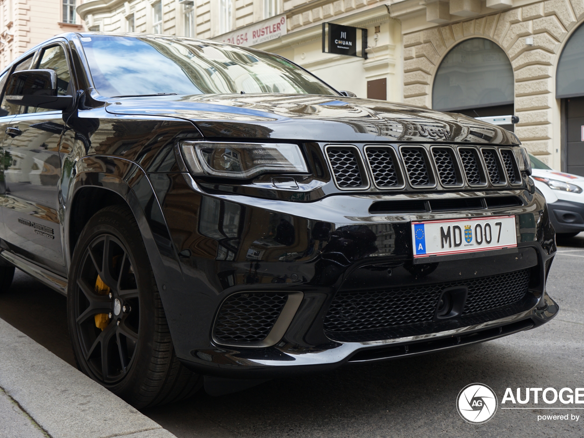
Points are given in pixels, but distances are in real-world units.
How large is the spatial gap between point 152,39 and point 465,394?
2.39 metres

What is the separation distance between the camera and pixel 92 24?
33156mm

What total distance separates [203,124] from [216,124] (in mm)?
45

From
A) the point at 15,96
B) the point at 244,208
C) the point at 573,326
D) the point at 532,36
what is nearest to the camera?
the point at 244,208

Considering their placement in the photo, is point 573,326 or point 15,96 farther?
point 573,326

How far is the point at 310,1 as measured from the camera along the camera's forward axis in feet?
64.3

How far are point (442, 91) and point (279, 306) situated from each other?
15378mm

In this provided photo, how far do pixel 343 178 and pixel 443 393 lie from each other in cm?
113

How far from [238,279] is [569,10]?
1352 cm

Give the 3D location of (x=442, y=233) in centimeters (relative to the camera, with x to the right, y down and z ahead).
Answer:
(52, 5, 247)

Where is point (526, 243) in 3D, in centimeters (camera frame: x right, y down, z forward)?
(91, 10, 279)

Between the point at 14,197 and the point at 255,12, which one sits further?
the point at 255,12

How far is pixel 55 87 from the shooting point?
10.7ft

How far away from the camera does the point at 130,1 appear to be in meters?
30.4

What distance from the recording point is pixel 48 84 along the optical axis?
129 inches

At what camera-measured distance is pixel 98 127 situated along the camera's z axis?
2886mm

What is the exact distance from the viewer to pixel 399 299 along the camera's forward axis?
2.49 m

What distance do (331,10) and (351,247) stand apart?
17.8 metres

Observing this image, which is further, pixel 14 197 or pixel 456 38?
pixel 456 38

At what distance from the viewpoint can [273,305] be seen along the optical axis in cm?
230

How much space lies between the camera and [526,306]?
2891 mm

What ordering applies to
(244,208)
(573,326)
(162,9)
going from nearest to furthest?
(244,208) → (573,326) → (162,9)

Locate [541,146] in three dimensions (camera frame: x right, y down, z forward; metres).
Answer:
(5.05, -1.47, 14.46)
